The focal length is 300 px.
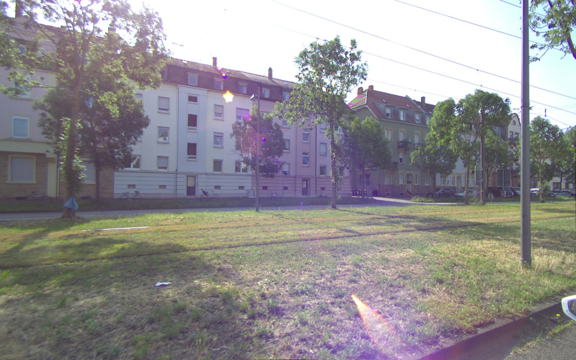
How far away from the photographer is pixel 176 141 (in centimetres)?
3244

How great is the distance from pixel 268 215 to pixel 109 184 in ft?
79.3

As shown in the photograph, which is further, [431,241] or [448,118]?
[448,118]

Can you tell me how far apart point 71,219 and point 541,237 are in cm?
1466

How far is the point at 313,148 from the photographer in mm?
41135

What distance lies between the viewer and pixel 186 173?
109 ft

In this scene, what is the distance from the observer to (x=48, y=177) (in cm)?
2701

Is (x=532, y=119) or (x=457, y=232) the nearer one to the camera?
(x=457, y=232)

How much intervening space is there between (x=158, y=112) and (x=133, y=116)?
9.71 metres

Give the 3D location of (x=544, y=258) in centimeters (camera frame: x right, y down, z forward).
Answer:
(450, 129, 522)

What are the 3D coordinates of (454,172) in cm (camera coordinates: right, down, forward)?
(3189, -180, 5734)

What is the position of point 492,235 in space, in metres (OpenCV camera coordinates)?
(5.18, 1.31, 7.56)

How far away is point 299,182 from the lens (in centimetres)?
3991

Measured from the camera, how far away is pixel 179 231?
8.13 metres

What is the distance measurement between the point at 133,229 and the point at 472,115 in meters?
23.9

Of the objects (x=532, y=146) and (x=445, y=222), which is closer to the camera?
(x=445, y=222)

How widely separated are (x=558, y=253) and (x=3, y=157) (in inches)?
1418

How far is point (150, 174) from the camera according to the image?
103ft

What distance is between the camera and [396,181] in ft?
162

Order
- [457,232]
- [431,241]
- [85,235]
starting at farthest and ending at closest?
[457,232] → [85,235] → [431,241]

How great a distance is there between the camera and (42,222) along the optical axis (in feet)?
32.7

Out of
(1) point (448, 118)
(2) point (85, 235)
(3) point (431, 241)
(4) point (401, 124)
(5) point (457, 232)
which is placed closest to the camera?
(3) point (431, 241)

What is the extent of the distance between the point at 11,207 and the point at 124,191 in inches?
427
